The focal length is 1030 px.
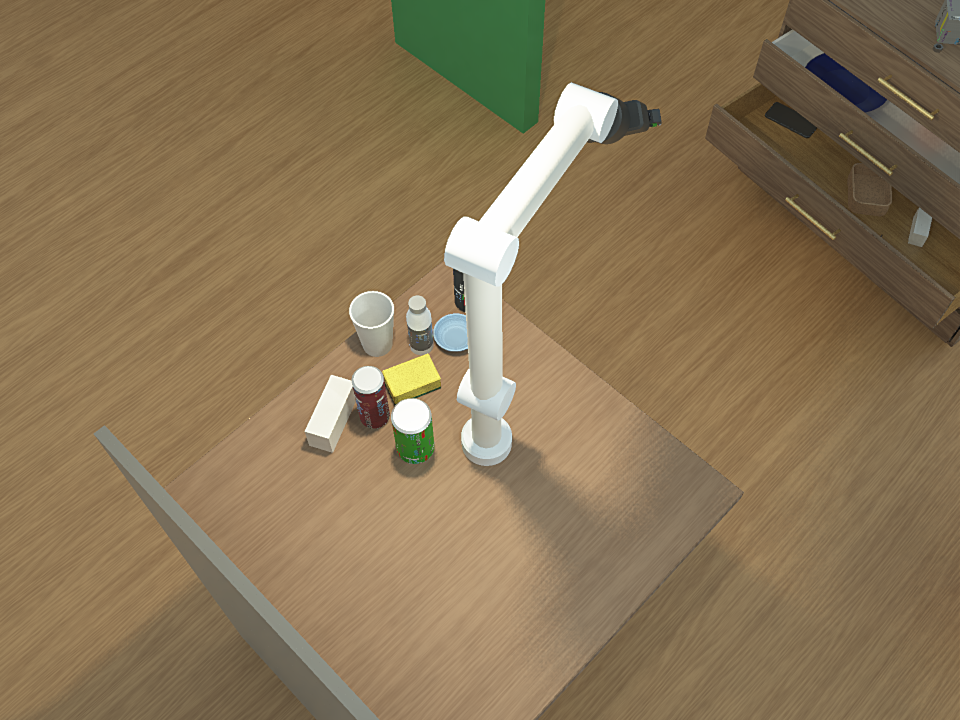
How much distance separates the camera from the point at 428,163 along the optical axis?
3194mm

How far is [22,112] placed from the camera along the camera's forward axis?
3317mm

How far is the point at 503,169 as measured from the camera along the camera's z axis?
10.433 ft

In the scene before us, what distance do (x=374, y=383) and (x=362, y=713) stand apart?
21.97 inches

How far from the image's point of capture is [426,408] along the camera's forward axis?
1.68m

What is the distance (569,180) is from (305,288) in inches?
34.35

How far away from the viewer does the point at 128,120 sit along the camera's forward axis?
329.6 centimetres

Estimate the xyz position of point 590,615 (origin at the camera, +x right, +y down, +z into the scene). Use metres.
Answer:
(0.175, 0.404, 1.625)

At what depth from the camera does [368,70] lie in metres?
3.40

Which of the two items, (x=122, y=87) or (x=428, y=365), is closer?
(x=428, y=365)

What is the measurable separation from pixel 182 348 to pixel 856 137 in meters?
1.87

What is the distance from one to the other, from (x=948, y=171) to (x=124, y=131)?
2.42m

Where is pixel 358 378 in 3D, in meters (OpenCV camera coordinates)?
(-0.200, 0.030, 1.694)

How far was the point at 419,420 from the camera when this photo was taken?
1.67 meters

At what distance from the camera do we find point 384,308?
183.2 cm

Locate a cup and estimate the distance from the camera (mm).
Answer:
[373,315], 1856 mm

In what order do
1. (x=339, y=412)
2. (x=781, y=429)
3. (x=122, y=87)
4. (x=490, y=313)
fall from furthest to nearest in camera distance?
(x=122, y=87) > (x=781, y=429) > (x=339, y=412) > (x=490, y=313)

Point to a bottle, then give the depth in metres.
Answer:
(419, 326), 1.790 metres

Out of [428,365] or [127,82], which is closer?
[428,365]
